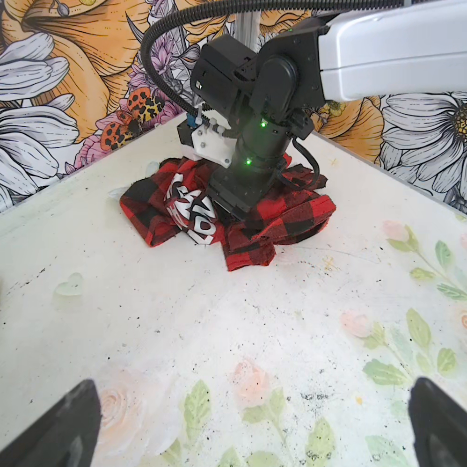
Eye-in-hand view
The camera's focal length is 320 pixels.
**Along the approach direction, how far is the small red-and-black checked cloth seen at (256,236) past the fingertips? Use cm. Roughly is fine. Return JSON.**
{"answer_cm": 32}

